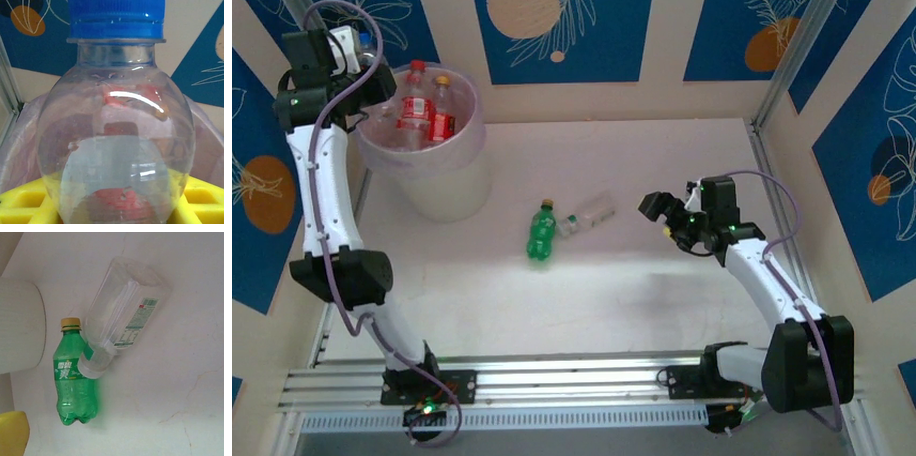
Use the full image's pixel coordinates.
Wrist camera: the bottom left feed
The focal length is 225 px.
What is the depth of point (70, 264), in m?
0.409
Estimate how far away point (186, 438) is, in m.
0.243
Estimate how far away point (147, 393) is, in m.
0.283
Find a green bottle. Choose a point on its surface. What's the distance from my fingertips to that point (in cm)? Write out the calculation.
Where the fingertips would meet: pixel (136, 423), depth ≈ 9.4 cm
Green bottle: pixel (74, 380), depth ≈ 32.7 cm
Ahead = object depth − fingertip depth = 32.7 − 9.4 = 23.3 cm
Right of the fingertips ≈ -8.7 cm
Down from the fingertips ≈ 2.1 cm
Straight-line distance = √(ahead² + right² + down²) = √(23.3² + (-8.7)² + 2.1²) = 25.0 cm
